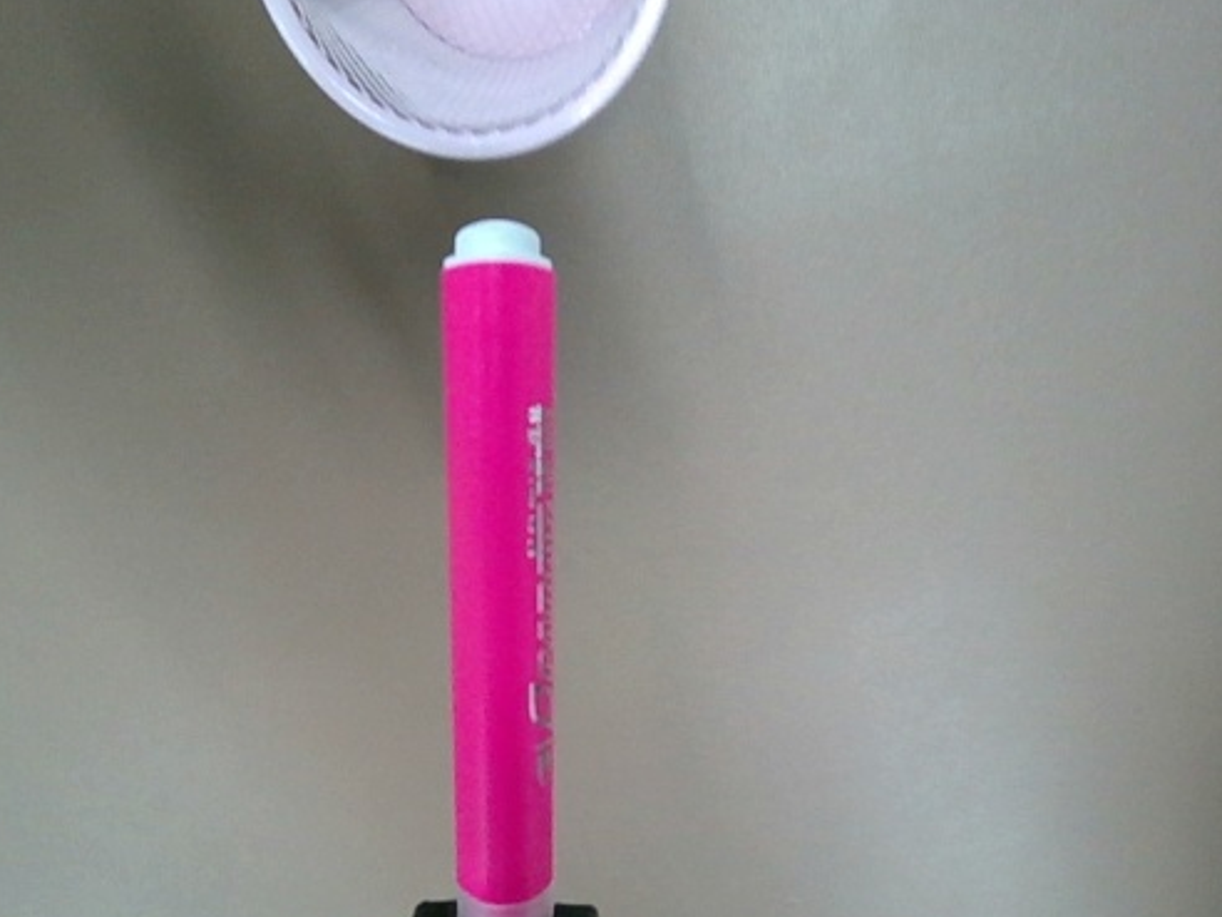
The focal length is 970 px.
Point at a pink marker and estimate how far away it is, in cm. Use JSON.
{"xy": [497, 282], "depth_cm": 12.1}
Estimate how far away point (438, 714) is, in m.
0.46
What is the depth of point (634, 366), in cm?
34.2
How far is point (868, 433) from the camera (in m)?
0.36
